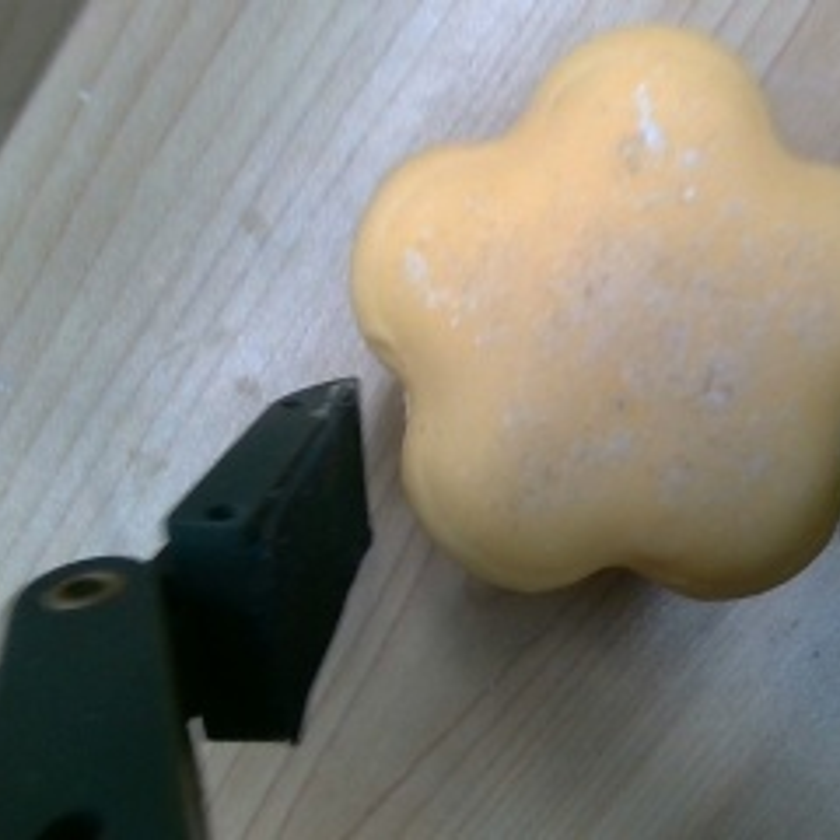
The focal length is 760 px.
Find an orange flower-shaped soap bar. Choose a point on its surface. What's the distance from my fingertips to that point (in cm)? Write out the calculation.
Where the fingertips would meet: pixel (600, 433), depth ≈ 11.2 cm
Orange flower-shaped soap bar: pixel (642, 288), depth ≈ 7.0 cm
Ahead = object depth - fingertip depth = 7.0 - 11.2 = -4.2 cm
Right of the fingertips ≈ 0.0 cm
Down from the fingertips ≈ -1.4 cm
Straight-line distance = √(ahead² + right² + down²) = √((-4.2)² + 0.0² + (-1.4)²) = 4.4 cm
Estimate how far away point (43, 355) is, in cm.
11.0
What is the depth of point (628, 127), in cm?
6.9
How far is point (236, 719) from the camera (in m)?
0.069
